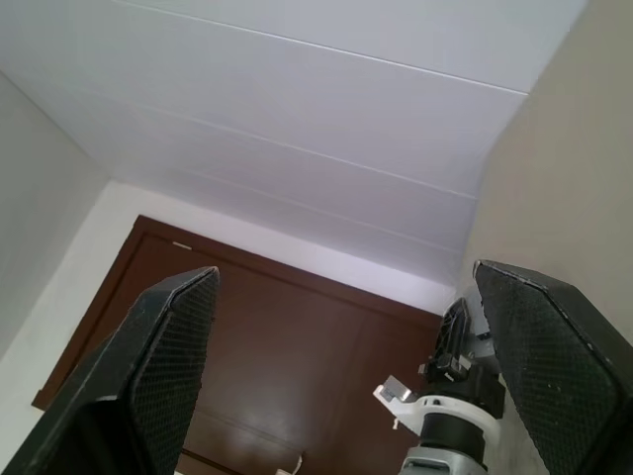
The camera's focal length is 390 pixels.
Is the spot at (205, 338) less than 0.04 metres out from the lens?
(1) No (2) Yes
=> 1
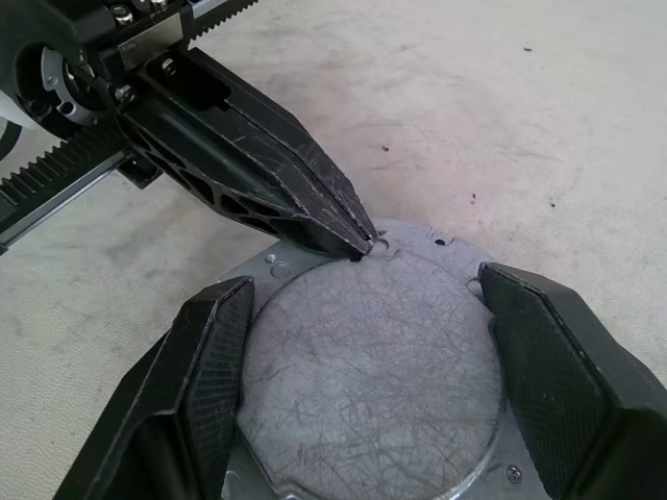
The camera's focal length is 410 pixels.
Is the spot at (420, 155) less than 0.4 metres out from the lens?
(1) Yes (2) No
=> 1
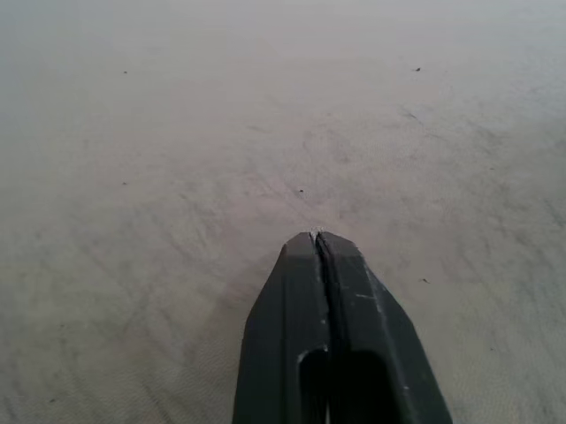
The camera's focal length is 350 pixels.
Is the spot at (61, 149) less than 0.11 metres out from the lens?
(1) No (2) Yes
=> 1
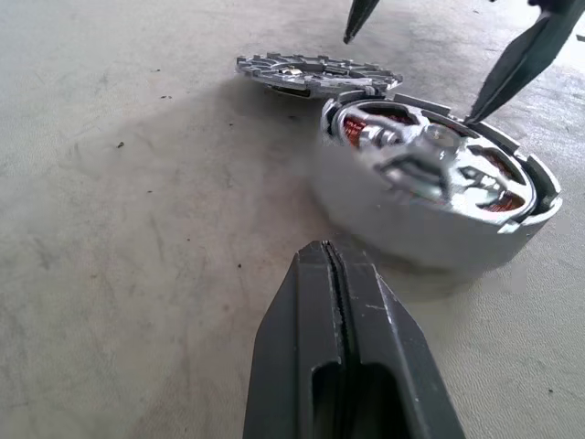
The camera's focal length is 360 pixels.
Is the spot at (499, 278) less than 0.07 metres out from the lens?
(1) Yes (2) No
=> 2
